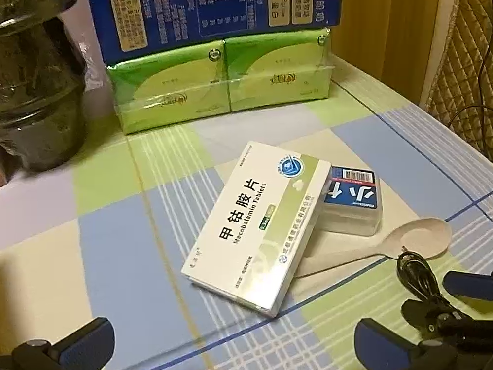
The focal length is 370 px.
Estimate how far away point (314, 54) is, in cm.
39.6
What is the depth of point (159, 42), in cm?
34.7
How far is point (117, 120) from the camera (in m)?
0.445
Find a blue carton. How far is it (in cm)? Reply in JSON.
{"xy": [213, 11], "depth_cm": 33.8}
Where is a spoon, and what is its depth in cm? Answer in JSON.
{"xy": [420, 239], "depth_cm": 28.7}
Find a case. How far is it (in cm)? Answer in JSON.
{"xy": [353, 206], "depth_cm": 28.4}
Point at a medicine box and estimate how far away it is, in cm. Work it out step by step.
Position in the image: (260, 233)
Endpoints: (215, 203), (306, 243)
Size in the image = sqrt((306 - 215)**2 + (243 - 203)**2) = 99 px
Actual size ~ 7.3 cm
Distance = focal length * actual size / size in the image = 370 * 7.3 / 99 = 27.3 cm
